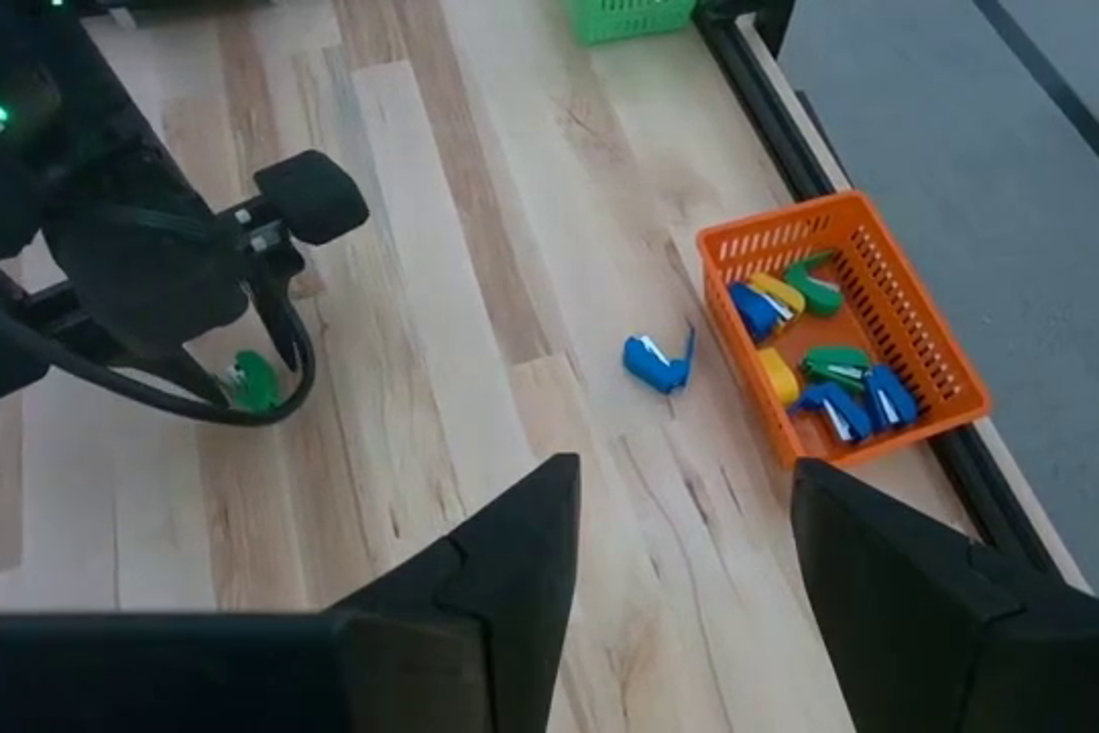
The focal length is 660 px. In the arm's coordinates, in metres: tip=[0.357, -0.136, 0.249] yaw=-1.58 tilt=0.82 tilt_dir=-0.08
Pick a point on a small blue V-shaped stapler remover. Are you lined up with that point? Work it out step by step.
Small blue V-shaped stapler remover: pixel (662, 369)
Going straight down, the gripper lands at: (607, 625)
Error right in the picture: about 0.029 m
Error up in the picture: about 0.139 m
Picture right, in the arm's axes = (cos(yaw), sin(yaw)) = (cos(-1.58), sin(-1.58)) = (-0.009, -1.000)
Picture up, in the arm's axes = (-sin(yaw), cos(yaw)) = (1.000, -0.009)
Move = error right * picture right + error up * picture up = 0.029 * (-0.009, -1.000) + 0.139 * (1.000, -0.009) = (0.139, -0.030) m
New position = tip + move = (0.357, -0.136) + (0.139, -0.030) = (0.496, -0.166) m
Length of the move = sqrt(0.139^2 + (-0.030)^2) = 0.142 m
Lined up (within 0.02 m)? 0.142 >= 0.02, so no
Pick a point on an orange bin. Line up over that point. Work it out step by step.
Orange bin: pixel (890, 322)
Going straight down, the gripper lands at: (607, 625)
Error right in the picture: about 0.166 m
Error up in the picture: about 0.171 m
Picture right, in the arm's axes = (cos(yaw), sin(yaw)) = (cos(-1.58), sin(-1.58)) = (-0.009, -1.000)
Picture up, in the arm's axes = (-sin(yaw), cos(yaw)) = (1.000, -0.009)
Move = error right * picture right + error up * picture up = 0.166 * (-0.009, -1.000) + 0.171 * (1.000, -0.009) = (0.170, -0.168) m
New position = tip + move = (0.357, -0.136) + (0.170, -0.168) = (0.527, -0.304) m
Length of the move = sqrt(0.170^2 + (-0.168)^2) = 0.239 m
Lined up to begin with (within 0.02 m)? 0.239 >= 0.02, so no
